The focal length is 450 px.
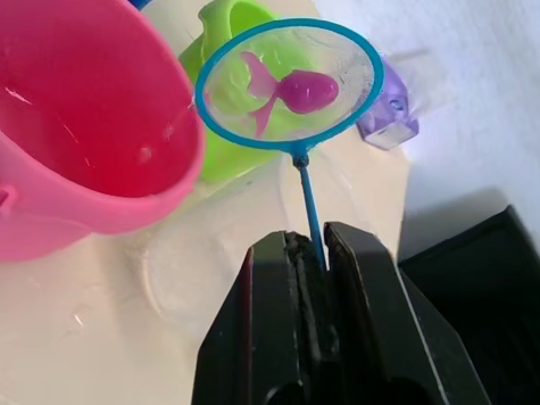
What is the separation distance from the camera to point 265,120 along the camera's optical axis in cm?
17.3

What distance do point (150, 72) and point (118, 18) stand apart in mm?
27

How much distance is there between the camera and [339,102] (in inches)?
6.74

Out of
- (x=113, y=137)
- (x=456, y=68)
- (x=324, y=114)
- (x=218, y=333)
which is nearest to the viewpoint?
(x=218, y=333)

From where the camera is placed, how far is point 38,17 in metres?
0.193

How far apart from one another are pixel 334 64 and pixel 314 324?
141 millimetres

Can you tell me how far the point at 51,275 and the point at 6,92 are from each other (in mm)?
94

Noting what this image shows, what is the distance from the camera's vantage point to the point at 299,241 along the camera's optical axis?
0.086 metres

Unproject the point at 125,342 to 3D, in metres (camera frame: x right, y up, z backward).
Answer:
(-0.080, -0.077, -0.243)

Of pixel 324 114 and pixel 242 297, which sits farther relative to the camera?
pixel 324 114

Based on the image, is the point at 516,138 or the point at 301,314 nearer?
the point at 301,314

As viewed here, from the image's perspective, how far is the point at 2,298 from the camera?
20.5 centimetres

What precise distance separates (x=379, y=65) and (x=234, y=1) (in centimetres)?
13.6

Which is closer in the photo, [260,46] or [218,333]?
[218,333]

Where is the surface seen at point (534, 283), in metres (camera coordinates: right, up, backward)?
(0.495, -0.151, -0.807)

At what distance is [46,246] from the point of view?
0.200 m

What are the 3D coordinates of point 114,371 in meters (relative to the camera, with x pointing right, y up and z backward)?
(-0.082, -0.089, -0.232)

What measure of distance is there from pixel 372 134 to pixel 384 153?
8.3 cm

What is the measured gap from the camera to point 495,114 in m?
0.706

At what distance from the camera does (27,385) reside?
0.200 m

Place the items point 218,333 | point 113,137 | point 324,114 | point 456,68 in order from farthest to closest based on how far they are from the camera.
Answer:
1. point 456,68
2. point 113,137
3. point 324,114
4. point 218,333

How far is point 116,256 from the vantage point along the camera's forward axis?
0.258 metres

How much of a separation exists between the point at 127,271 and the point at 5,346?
7.5 centimetres
